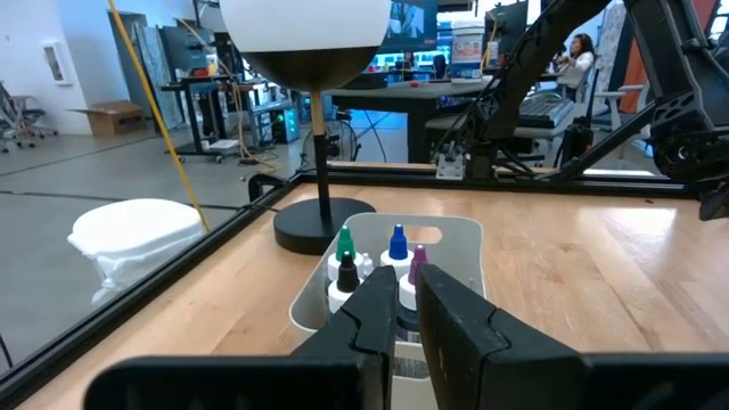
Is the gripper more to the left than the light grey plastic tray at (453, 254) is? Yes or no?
Yes
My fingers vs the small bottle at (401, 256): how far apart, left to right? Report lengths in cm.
1.4 cm right
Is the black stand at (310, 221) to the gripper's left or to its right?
Left
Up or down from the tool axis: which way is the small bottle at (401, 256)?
Down
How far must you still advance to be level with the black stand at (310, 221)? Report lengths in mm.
393 mm
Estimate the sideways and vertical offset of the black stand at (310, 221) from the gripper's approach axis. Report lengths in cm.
9.3 cm left and 14.1 cm down
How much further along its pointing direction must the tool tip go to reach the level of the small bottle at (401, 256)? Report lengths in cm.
14.6 cm
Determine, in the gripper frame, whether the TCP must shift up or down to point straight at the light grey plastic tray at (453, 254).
Down
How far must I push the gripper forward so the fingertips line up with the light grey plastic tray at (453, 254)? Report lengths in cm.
25.2 cm
